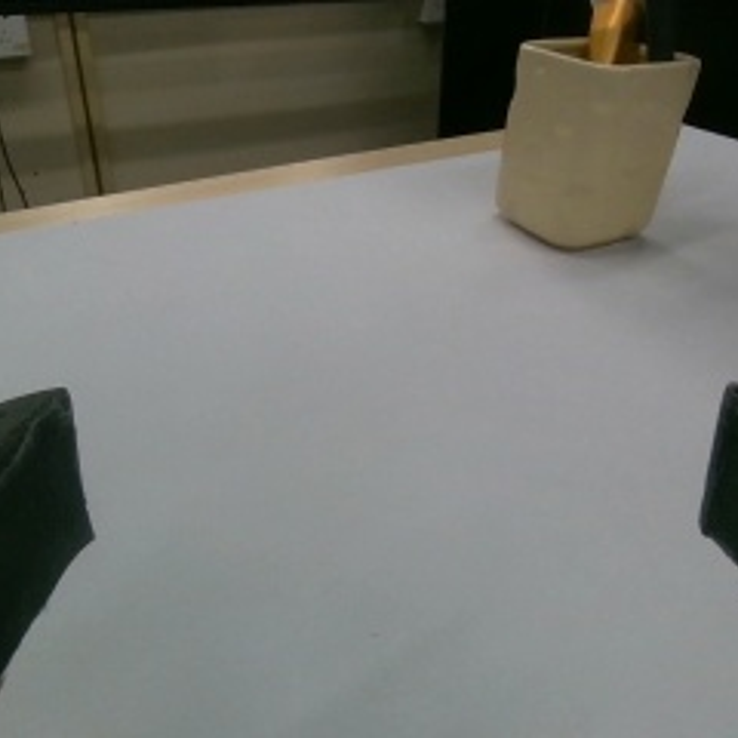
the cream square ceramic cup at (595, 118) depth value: 36.5 centimetres.
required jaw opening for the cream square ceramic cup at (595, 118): 9.7 centimetres.
